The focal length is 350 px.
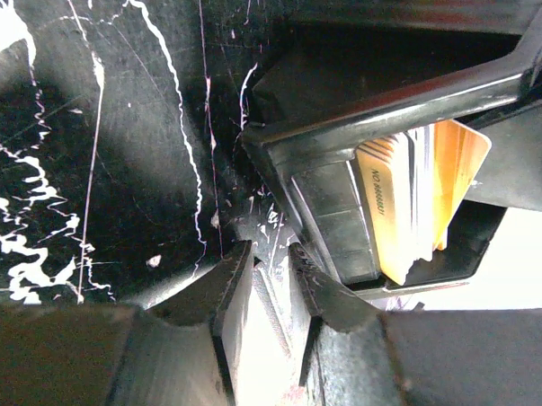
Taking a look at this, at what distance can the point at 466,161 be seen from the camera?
112 millimetres

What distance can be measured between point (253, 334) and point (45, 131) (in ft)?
0.460

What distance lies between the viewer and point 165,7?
0.295ft

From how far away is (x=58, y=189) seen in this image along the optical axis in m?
0.086

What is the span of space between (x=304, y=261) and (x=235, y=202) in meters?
0.039

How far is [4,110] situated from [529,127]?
6.35 inches

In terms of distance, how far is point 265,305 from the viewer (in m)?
0.182

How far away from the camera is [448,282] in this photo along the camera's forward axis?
0.521 feet

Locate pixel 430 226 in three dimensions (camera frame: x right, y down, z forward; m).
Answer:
(0.063, 0.009, 0.138)

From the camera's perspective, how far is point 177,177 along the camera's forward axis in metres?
0.112

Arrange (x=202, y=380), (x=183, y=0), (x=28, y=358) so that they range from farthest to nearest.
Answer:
(x=183, y=0), (x=202, y=380), (x=28, y=358)

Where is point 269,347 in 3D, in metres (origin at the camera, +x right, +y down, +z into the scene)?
(-0.001, 0.084, 0.205)

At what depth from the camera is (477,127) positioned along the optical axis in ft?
0.431

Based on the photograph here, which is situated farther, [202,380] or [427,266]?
[427,266]

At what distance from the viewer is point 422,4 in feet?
0.327

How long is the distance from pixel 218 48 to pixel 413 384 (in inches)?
4.04

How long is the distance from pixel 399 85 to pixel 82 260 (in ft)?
0.322

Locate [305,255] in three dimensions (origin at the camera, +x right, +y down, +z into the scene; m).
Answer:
(0.012, 0.019, 0.124)

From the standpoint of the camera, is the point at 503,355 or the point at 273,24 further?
the point at 273,24

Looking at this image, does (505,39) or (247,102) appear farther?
(247,102)

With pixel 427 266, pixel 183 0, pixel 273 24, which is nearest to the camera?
pixel 183 0

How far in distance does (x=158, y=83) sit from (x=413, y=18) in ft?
0.239

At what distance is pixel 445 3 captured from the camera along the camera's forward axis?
9.7cm
